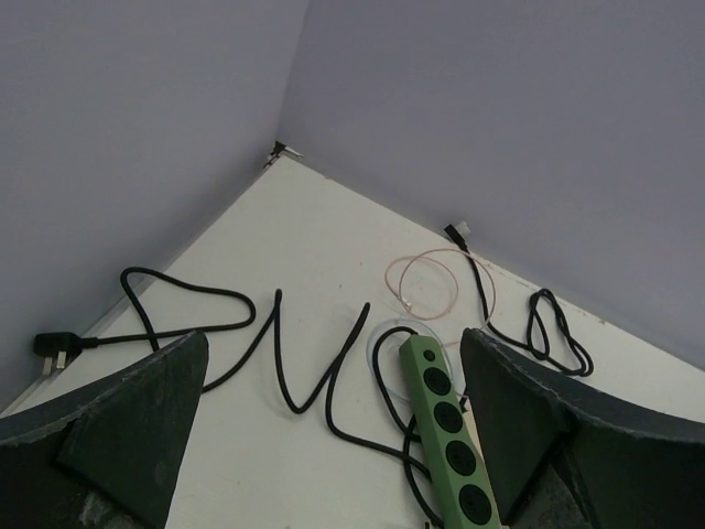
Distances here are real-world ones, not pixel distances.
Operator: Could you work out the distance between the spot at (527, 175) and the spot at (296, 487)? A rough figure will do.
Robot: 567 mm.
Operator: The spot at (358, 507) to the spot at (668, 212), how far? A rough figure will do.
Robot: 624 mm.
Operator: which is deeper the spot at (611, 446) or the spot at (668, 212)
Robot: The spot at (668, 212).
